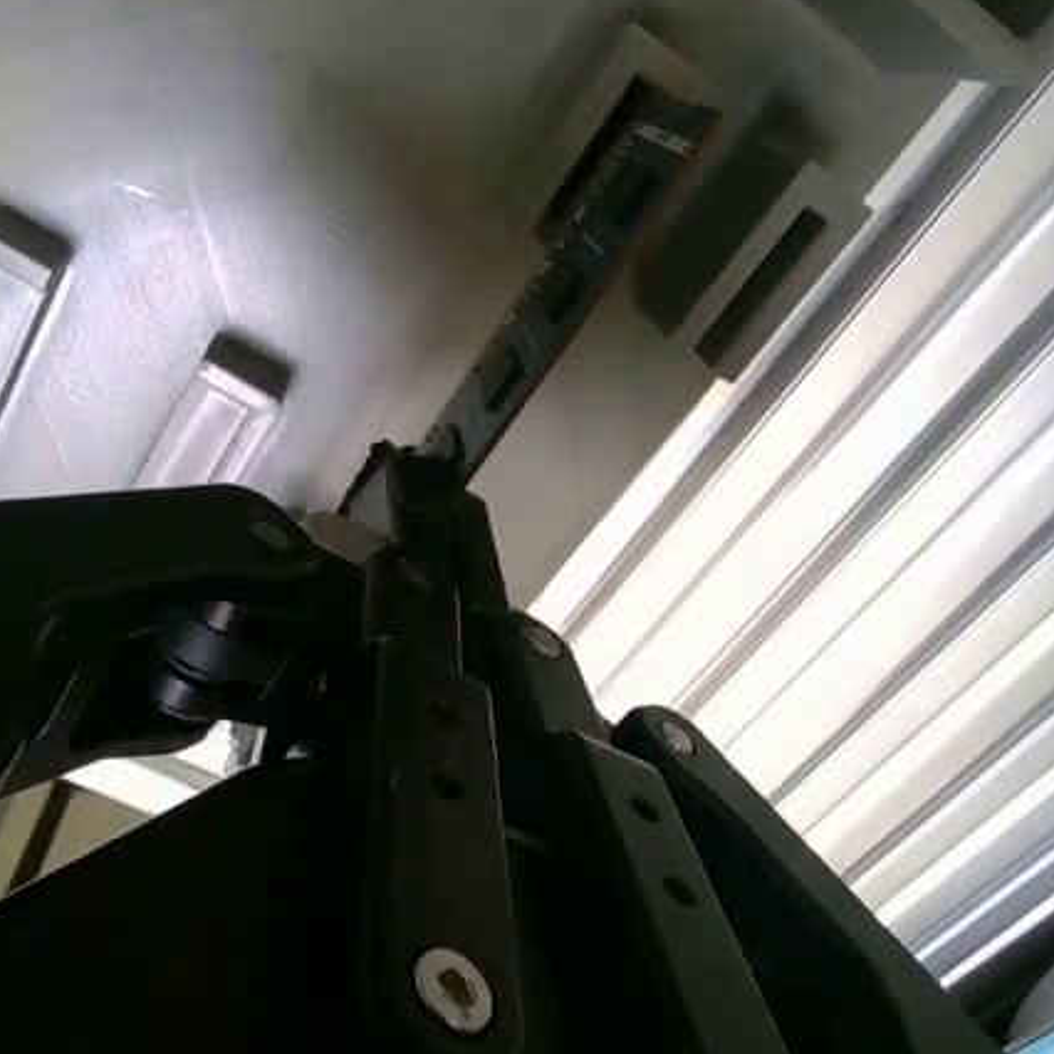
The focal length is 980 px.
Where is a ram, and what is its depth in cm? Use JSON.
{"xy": [585, 216], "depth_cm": 15.4}
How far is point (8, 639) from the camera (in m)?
0.08
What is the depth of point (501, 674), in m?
0.12
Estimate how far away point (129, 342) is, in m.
0.19
